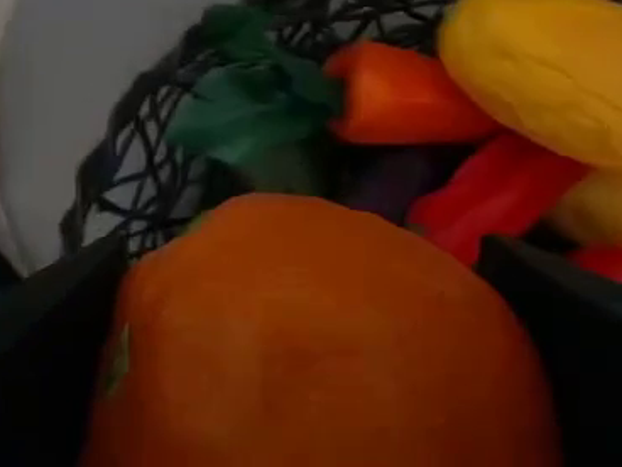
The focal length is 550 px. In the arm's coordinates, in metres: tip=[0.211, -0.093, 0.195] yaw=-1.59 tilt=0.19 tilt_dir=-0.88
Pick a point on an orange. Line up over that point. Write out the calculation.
Orange: pixel (332, 340)
Going straight down, the gripper lands at: (309, 263)
Error right in the picture ≈ -0.006 m (as if seen from straight overhead; perspective puts the point's pixel right of the landing spot)
Error up in the picture ≈ 0.006 m (as if seen from straight overhead; perspective puts the point's pixel below the landing spot)
Picture right, in the arm's axes = (cos(yaw), sin(yaw)) = (cos(-1.59), sin(-1.59)) = (-0.019, -1.000)
Picture up, in the arm's axes = (-sin(yaw), cos(yaw)) = (1.000, -0.019)
Move = error right × picture right + error up × picture up = -0.006 × (-0.019, -1.000) + 0.006 × (1.000, -0.019) = (0.006, 0.006) m
New position = tip + move = (0.211, -0.093) + (0.006, 0.006) = (0.217, -0.087) m
Length of the move = √(0.006² + 0.006²) = 0.008 m
Lined up before the move (within 0.02 m)? 0.008 < 0.02, so yes
